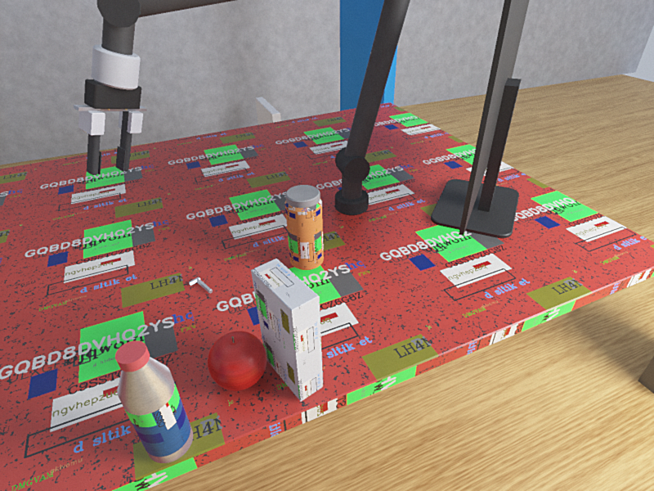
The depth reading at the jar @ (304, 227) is 73.6cm.
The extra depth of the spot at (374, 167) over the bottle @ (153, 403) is 70.8cm.
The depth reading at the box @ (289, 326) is 49.6cm.
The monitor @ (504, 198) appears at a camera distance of 98.3cm.
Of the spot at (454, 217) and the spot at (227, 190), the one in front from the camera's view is the spot at (454, 217).
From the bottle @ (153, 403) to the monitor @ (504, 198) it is 85.0cm.
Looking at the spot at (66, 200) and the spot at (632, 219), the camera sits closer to the spot at (66, 200).
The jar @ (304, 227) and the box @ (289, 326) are 27.1cm apart.
